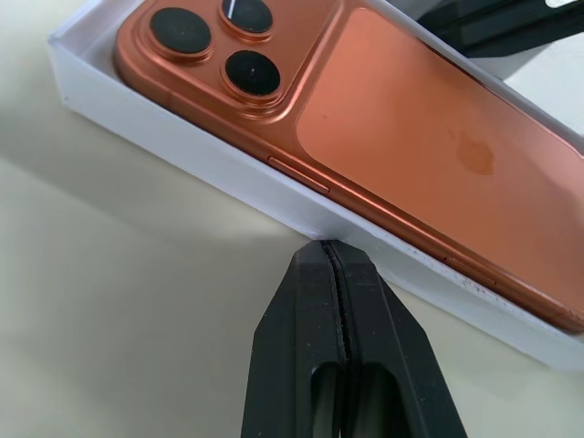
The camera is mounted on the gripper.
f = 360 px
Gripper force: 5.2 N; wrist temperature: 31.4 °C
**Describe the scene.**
An orange phone lies in an open white box, with its back and camera lenses facing up. A dark gripper jaw points at the side of the box from the bottom of the view, and another dark piece shows at the top right. The surface underneath is pale and plain.

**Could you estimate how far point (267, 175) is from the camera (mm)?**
83 mm.

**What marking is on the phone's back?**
A faint apple-shaped logo

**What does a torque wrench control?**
How tightly a fastener is turned

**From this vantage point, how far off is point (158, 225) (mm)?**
91 mm.

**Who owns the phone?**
I can't tell who owns it from the photo.

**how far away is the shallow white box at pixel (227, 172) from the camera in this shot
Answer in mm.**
89 mm.

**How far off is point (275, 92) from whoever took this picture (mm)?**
85 mm.

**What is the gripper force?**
The gripper force is 5.2 N.

